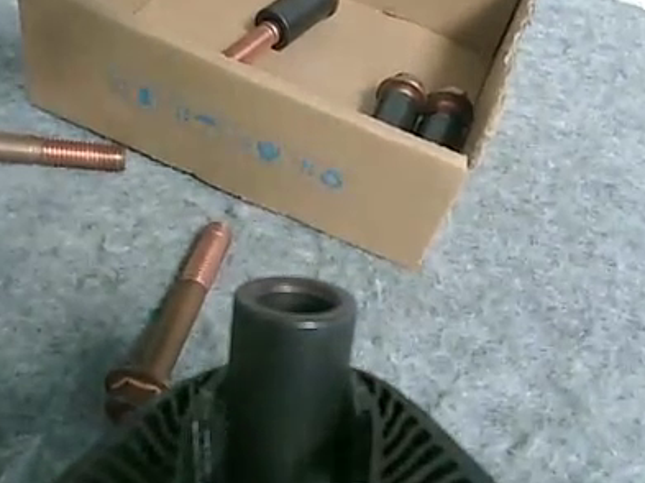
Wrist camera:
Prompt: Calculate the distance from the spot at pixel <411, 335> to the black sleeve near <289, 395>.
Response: 13.1 cm.

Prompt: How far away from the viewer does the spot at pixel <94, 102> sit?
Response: 25.3 cm.

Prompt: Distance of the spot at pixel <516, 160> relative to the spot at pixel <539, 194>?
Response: 2.0 cm.

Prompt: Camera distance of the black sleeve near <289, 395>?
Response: 11.0 cm.

